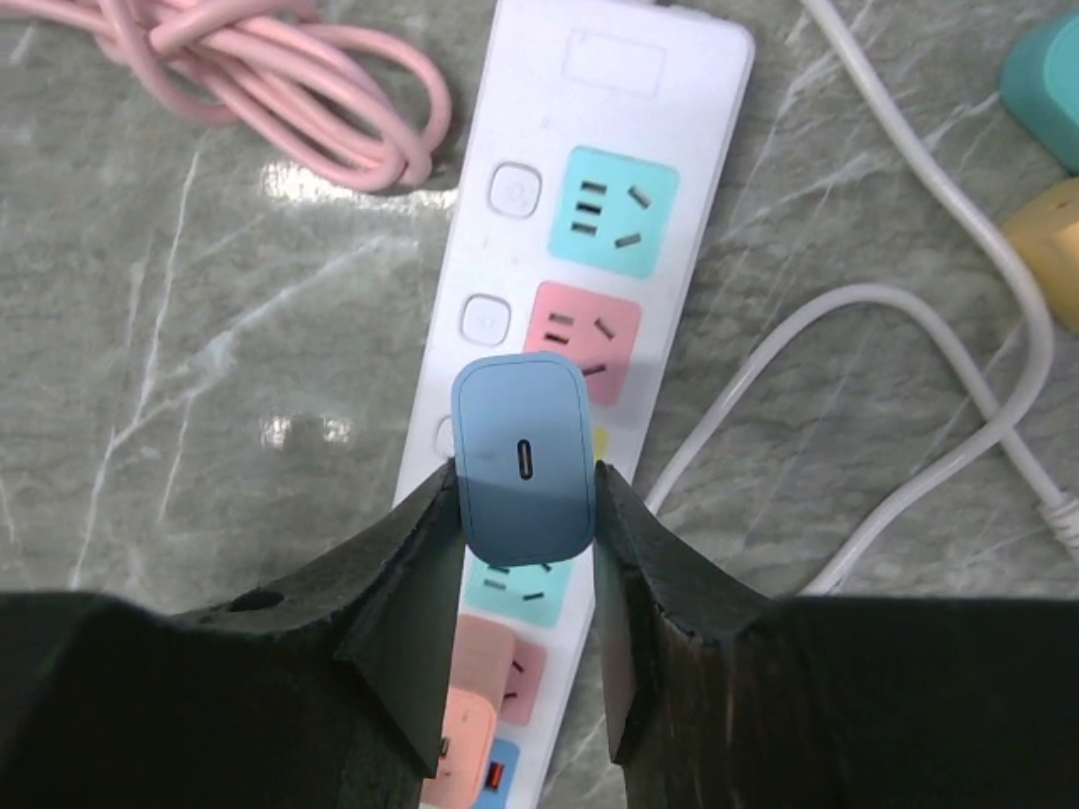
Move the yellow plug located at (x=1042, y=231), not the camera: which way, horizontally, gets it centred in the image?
Left.
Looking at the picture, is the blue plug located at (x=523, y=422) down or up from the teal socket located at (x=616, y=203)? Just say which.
Down.
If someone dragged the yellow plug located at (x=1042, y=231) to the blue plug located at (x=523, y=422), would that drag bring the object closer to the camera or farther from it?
Closer.
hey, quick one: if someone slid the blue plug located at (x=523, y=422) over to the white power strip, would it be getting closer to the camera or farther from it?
Farther.
